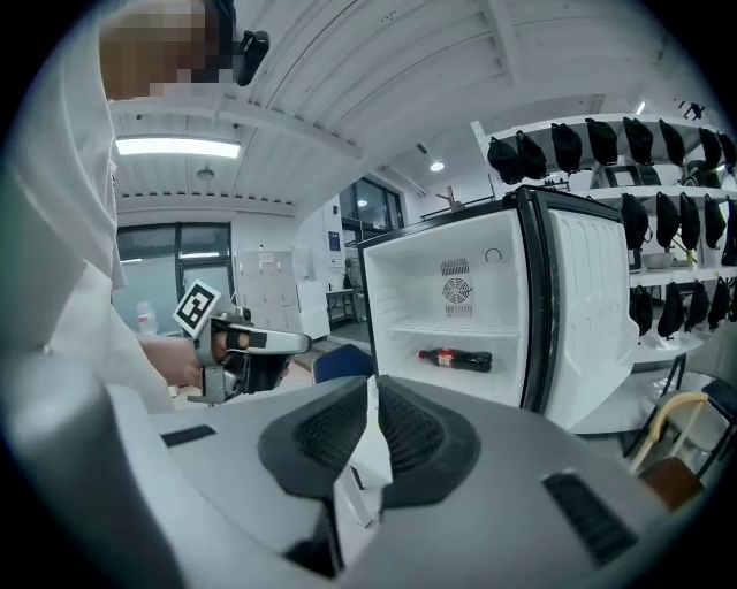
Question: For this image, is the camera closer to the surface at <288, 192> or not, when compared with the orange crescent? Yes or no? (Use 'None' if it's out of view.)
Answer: None

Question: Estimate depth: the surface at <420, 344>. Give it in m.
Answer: approximately 0.62 meters

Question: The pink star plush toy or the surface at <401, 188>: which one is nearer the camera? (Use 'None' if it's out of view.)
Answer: None

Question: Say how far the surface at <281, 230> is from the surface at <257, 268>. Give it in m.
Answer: approximately 1.03 meters

